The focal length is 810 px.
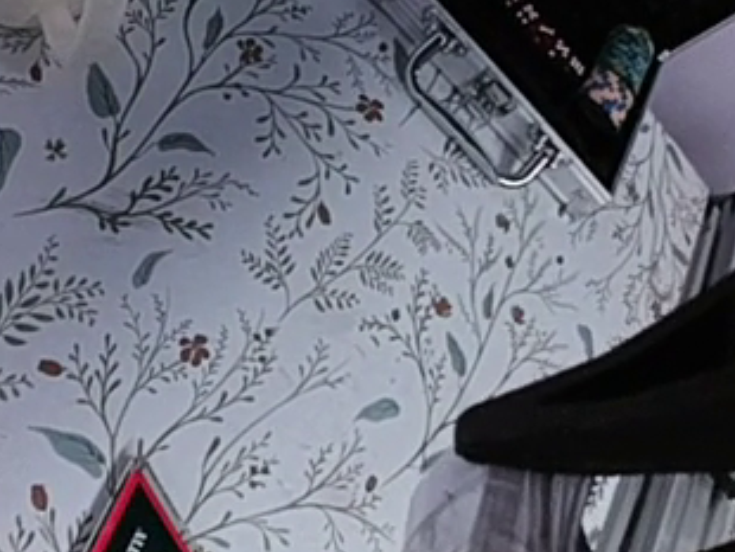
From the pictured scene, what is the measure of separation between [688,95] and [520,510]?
0.649 metres

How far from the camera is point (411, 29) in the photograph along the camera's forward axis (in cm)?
47.0

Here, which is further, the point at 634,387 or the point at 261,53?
the point at 261,53

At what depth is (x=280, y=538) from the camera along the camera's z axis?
321mm

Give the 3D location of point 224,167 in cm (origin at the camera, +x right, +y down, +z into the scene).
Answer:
(-6.6, -5.0, 36.7)

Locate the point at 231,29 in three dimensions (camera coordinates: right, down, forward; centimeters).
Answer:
(-7.1, -12.6, 39.7)

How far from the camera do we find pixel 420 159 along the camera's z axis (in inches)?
17.59

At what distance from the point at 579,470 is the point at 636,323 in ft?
1.372

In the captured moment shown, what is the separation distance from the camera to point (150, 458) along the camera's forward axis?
30.0cm

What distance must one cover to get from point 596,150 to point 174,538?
1.172ft

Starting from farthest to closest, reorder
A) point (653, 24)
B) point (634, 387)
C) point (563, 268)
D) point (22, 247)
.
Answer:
point (653, 24) → point (563, 268) → point (22, 247) → point (634, 387)

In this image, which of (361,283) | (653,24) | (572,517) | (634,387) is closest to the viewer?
(572,517)

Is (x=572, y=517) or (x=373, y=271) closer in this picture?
(x=572, y=517)

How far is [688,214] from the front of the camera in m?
0.613

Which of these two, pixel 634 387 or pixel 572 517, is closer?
pixel 572 517

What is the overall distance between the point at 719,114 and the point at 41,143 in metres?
0.580

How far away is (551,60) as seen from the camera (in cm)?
53.0

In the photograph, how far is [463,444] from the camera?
0.138 metres

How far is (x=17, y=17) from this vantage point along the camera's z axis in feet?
1.029

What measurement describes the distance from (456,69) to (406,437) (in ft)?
0.735

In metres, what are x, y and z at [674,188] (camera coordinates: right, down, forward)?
(0.245, -0.069, 0.612)

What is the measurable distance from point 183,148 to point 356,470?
0.540 feet

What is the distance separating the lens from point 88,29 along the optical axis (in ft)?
0.948
